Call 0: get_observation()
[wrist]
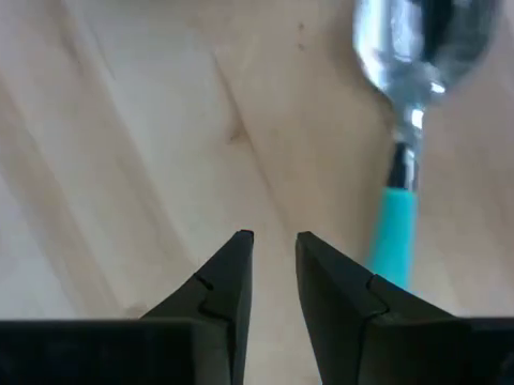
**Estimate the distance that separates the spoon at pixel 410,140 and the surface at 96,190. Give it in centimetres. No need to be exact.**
around 13 centimeters

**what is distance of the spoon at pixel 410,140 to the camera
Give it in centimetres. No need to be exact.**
around 12 centimeters

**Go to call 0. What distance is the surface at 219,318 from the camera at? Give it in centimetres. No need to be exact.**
around 6 centimeters

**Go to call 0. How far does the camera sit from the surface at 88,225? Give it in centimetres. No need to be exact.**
around 16 centimeters

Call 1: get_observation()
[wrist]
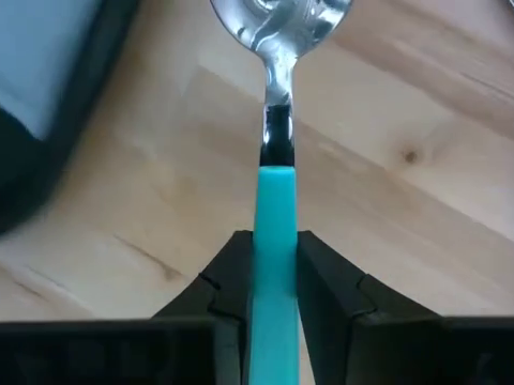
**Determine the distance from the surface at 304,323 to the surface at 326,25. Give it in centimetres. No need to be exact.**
around 8 centimeters

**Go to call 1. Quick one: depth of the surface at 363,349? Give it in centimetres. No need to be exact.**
around 6 centimeters

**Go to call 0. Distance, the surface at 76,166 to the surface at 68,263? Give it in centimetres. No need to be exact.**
around 5 centimeters

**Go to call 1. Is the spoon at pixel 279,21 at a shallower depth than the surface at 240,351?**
no

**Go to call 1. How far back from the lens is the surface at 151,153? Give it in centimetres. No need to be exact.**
around 15 centimeters

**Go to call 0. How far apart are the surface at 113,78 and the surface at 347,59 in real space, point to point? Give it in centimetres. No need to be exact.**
around 9 centimeters

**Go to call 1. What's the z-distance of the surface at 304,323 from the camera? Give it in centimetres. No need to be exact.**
around 9 centimeters

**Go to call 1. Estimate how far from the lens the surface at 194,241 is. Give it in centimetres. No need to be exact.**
around 16 centimeters

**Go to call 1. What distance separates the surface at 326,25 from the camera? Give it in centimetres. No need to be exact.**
around 9 centimeters

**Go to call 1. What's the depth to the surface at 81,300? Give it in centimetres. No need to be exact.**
around 18 centimeters

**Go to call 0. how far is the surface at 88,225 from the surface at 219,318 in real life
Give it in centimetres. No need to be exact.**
around 12 centimeters

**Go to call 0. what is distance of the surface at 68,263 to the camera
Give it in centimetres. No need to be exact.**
around 16 centimeters

